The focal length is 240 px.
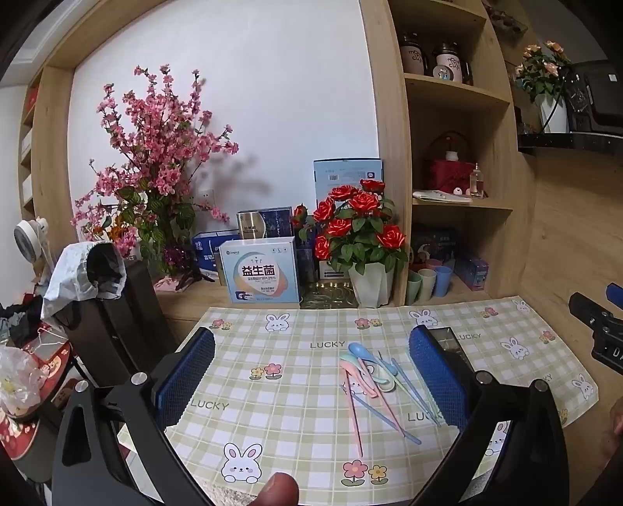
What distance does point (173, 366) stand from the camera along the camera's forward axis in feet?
0.25

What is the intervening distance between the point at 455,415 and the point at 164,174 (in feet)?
2.56

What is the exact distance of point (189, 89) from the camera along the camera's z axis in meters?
0.85

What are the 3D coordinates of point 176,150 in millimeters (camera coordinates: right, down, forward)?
(-514, -417, 750)

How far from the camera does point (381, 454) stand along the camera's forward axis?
0.995ft

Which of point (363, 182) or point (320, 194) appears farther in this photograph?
point (320, 194)

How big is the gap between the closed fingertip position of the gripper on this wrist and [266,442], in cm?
38.4

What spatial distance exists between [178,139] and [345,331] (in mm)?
904

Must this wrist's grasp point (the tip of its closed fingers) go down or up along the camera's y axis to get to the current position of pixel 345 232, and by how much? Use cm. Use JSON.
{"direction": "up", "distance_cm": 10.2}

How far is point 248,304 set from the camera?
2.916 feet

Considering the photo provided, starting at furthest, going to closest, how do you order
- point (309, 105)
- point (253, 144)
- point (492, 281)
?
1. point (253, 144)
2. point (309, 105)
3. point (492, 281)

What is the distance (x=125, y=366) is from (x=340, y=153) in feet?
3.80

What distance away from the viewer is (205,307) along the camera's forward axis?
88.1cm

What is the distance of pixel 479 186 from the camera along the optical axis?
675 millimetres

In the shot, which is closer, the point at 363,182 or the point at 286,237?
the point at 363,182

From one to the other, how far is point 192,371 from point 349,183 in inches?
35.79

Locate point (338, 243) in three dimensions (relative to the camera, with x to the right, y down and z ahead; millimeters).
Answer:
(78, -44, 659)

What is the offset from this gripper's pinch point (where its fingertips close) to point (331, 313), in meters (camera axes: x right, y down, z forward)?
(0.068, 0.141, 0.622)

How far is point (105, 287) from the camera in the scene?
1.806 ft

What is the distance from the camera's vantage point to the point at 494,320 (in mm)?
590

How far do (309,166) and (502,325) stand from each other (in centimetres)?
95.2

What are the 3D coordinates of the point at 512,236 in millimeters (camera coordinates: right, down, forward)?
(714, -81, 620)

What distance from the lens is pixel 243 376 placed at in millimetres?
514

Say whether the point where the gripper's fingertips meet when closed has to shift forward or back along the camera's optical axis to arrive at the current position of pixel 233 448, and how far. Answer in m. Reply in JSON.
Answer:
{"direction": "forward", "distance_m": 0.196}

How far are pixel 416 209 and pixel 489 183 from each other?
355mm

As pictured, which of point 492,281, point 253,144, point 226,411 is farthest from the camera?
point 253,144
